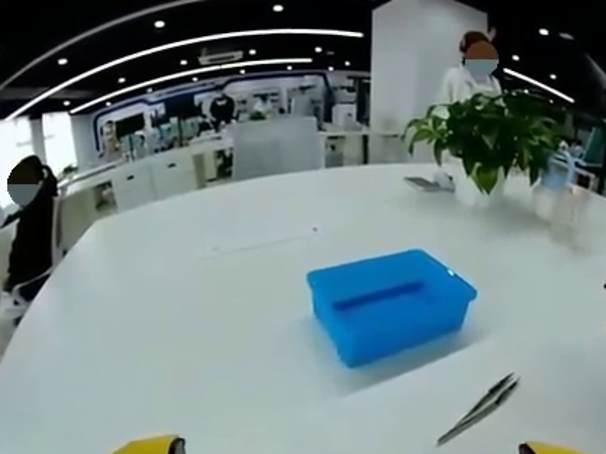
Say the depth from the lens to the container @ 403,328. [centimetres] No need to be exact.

~28 centimetres

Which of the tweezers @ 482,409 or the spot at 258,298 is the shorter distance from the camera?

the tweezers @ 482,409

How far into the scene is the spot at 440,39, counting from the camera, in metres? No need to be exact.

~2.35 metres

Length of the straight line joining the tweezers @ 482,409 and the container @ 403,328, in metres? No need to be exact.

~0.12 metres

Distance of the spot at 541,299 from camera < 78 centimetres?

yes

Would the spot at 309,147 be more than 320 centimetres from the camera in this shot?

no

